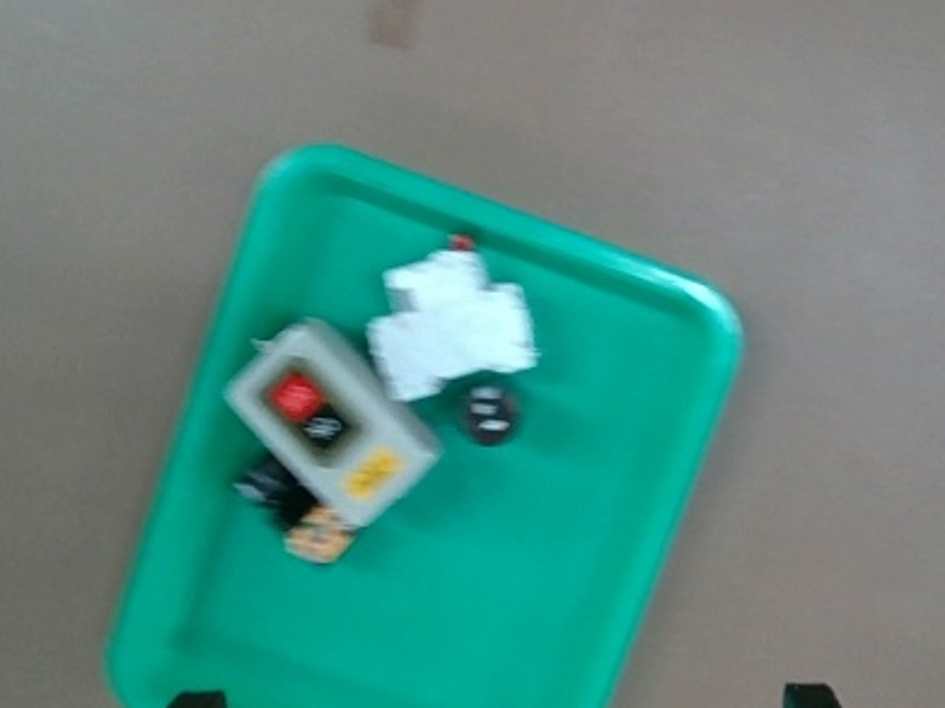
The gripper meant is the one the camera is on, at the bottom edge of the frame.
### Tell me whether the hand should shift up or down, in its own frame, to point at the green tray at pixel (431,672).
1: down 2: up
1: down

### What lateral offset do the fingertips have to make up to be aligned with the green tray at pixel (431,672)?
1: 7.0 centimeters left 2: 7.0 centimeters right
1: 7.0 centimeters left

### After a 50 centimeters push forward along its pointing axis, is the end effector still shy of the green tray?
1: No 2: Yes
1: No

